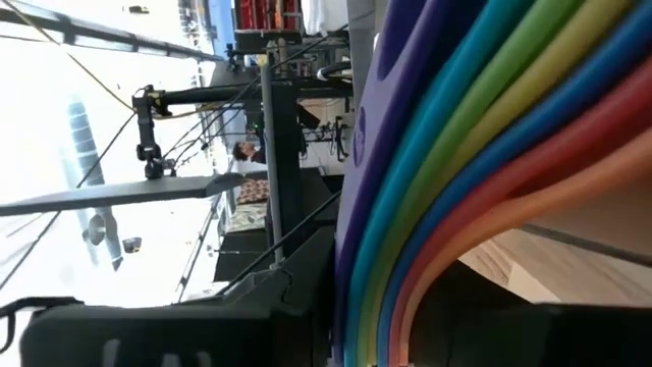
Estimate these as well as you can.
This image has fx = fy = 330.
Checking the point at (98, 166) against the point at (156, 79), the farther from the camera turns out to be the point at (156, 79).
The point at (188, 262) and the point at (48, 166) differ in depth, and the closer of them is the point at (48, 166).
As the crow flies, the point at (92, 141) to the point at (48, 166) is 0.57 metres.
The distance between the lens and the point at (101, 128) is 3.23 metres.
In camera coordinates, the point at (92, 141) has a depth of 3.11 metres.
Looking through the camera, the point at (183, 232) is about 3.93 metres away.
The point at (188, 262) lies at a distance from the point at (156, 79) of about 2.23 metres.
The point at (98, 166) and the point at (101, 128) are 0.38 metres apart.
